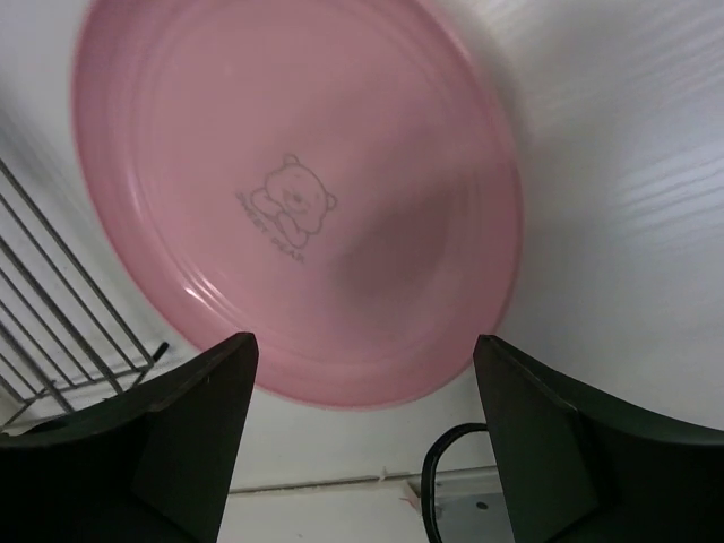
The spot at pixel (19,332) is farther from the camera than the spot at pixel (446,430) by five inches.
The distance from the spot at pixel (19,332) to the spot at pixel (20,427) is six inches.
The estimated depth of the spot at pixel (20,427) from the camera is seventeen inches.
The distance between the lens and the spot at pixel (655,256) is six inches.
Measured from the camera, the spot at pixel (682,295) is six inches away.
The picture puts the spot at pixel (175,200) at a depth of nine inches.
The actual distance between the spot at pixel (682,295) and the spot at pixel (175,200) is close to nine inches.
